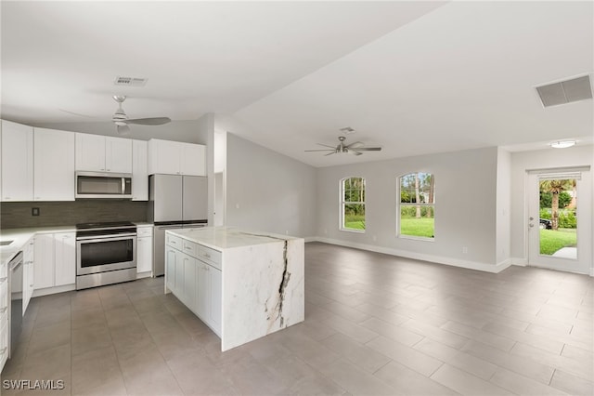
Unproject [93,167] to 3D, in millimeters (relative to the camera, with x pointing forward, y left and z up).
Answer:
(4527, 3278, 485)

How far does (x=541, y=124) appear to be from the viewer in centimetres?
429

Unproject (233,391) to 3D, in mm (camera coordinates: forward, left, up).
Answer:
(2029, 459, -1396)

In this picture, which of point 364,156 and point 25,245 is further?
point 364,156

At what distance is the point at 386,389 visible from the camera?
2.05m

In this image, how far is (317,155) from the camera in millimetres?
7953

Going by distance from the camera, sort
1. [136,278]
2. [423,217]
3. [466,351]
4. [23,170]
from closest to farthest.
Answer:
1. [466,351]
2. [23,170]
3. [136,278]
4. [423,217]

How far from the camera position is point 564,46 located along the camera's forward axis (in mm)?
2668

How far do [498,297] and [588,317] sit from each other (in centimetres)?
90

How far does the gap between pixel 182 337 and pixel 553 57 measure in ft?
15.3

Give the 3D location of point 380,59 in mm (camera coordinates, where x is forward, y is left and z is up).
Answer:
(3232, -954, 1594)

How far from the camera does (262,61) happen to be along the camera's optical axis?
10.2 feet

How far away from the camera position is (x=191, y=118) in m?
5.88

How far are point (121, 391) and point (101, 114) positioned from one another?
13.2 ft

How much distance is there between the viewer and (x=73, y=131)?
477 centimetres

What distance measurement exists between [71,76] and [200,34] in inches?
63.1

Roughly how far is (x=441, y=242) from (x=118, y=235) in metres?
6.25

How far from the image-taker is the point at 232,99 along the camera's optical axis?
462 centimetres

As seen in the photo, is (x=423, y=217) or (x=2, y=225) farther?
(x=423, y=217)

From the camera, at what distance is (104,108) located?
405 centimetres

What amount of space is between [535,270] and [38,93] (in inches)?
333

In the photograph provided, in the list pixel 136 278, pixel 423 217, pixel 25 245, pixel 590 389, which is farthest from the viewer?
pixel 423 217

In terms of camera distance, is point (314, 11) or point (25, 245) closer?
point (314, 11)
